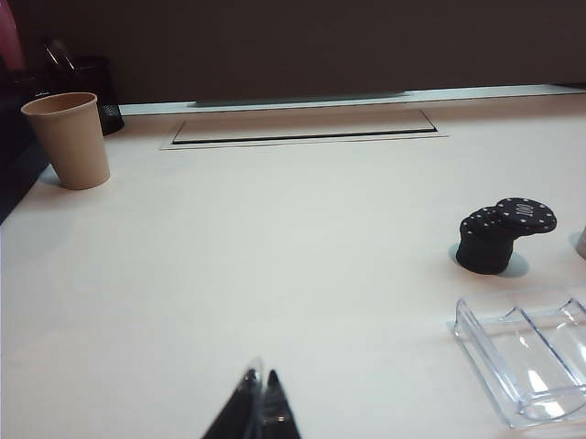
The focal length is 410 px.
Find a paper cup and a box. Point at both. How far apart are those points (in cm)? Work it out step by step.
Paper cup: at (69, 139), depth: about 44.1 cm
Box: at (526, 361), depth: about 25.7 cm
Difference across the image: about 42.1 cm
Depth difference = 44.1 - 25.7 = 18.4 cm
Total distance = sqrt(difference across the image^2 + depth difference^2) = sqrt(42.1^2 + 18.4^2) = 45.9 cm
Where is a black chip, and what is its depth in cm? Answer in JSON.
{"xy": [526, 215], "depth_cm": 29.8}
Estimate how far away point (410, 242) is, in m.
0.367
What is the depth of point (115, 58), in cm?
64.4
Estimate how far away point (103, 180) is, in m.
0.489
